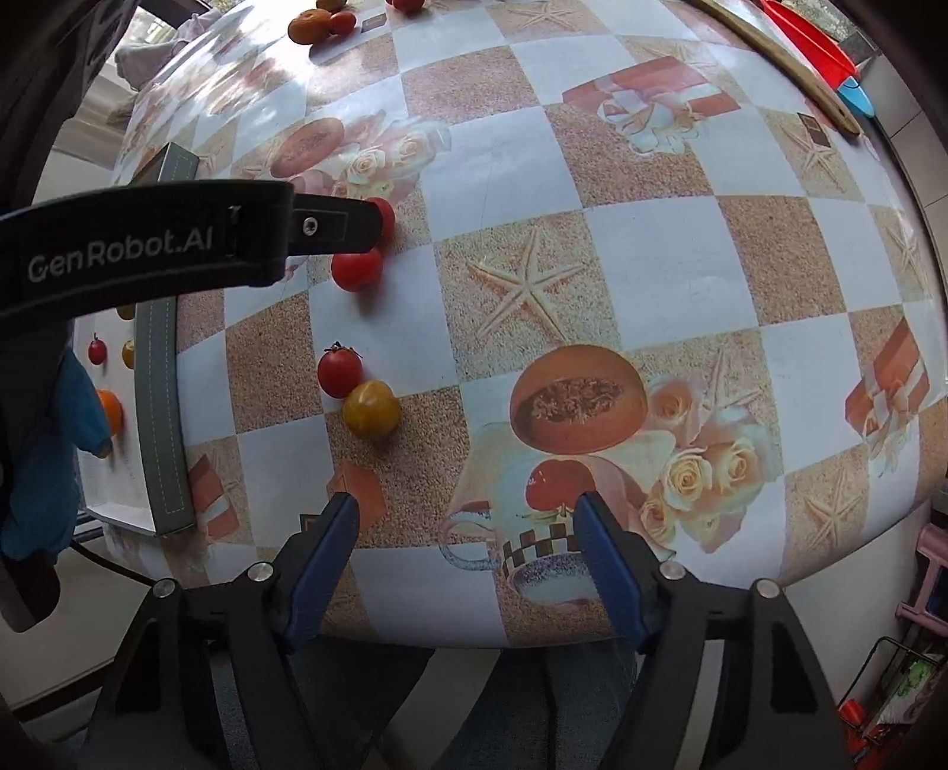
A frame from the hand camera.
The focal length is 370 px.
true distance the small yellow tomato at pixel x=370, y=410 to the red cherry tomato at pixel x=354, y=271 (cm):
5.6
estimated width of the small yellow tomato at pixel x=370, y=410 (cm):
2.1
